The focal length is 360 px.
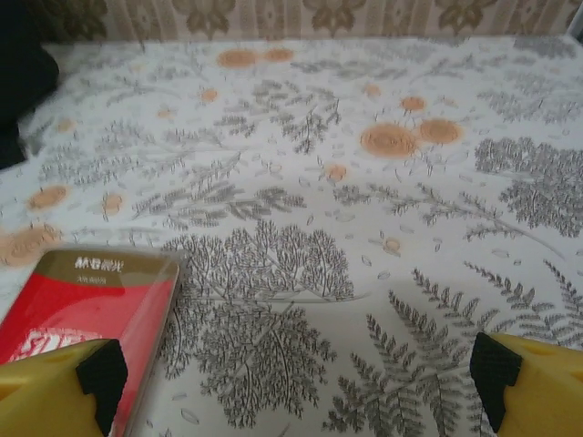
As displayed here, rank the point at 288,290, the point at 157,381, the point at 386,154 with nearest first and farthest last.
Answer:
the point at 157,381
the point at 288,290
the point at 386,154

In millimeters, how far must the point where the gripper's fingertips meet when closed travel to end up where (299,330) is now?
78

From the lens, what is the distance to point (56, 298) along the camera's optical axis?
0.17 metres

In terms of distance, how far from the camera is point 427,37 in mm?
372

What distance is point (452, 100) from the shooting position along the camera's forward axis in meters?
0.29

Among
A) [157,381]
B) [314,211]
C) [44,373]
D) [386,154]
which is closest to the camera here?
[44,373]

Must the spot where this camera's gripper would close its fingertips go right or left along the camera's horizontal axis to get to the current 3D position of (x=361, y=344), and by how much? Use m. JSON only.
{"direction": "right", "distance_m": 0.030}

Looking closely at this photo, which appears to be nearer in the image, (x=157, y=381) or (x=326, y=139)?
(x=157, y=381)

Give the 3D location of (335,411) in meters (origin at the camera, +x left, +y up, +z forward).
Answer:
(-0.017, -0.080, 0.146)

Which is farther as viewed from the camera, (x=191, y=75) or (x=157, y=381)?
(x=191, y=75)

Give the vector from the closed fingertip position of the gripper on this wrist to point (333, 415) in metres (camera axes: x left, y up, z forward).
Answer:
(-0.015, -0.046, 0.052)

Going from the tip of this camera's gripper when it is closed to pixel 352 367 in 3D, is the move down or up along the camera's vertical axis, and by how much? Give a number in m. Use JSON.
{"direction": "down", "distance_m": 0.031}

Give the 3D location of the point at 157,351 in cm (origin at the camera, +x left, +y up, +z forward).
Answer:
(6.3, -6.2, 16.4)

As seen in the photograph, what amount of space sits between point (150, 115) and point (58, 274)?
15.6cm

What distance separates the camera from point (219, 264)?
0.19 m

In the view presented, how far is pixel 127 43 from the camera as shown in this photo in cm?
37.6

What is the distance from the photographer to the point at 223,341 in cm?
16.7

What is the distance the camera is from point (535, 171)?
23.5cm

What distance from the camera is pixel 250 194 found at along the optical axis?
22.8 centimetres

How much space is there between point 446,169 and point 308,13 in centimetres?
26.0

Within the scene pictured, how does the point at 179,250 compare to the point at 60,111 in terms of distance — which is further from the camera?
the point at 60,111

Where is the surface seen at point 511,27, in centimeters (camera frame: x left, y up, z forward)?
(-24.6, 21.5, 39.7)

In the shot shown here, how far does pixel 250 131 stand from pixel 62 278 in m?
0.16

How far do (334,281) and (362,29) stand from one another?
333 millimetres

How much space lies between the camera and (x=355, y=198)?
0.732 feet

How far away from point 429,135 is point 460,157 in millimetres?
29

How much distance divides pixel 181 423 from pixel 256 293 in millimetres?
65
